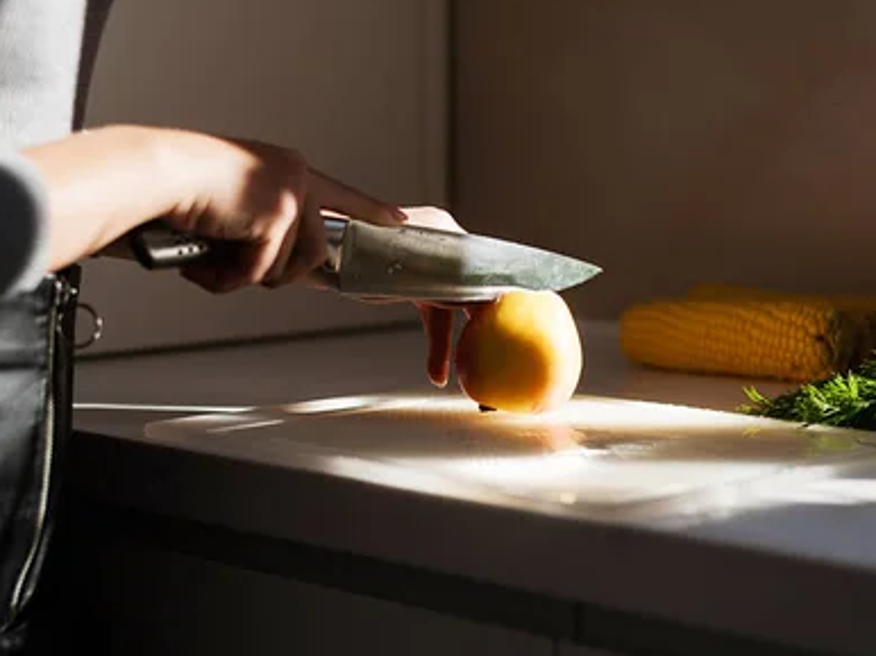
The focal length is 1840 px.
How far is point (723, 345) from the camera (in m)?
1.342
